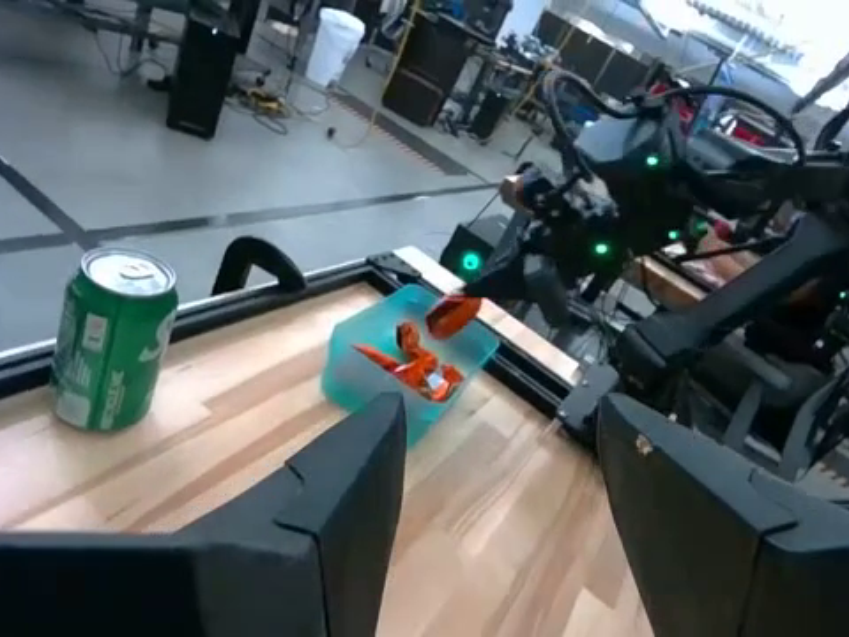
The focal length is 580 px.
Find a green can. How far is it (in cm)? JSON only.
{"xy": [121, 294], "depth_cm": 34.6}
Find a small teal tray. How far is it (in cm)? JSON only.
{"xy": [356, 379], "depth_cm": 52.5}
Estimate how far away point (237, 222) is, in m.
2.62
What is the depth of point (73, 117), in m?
2.71
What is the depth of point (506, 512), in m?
0.53
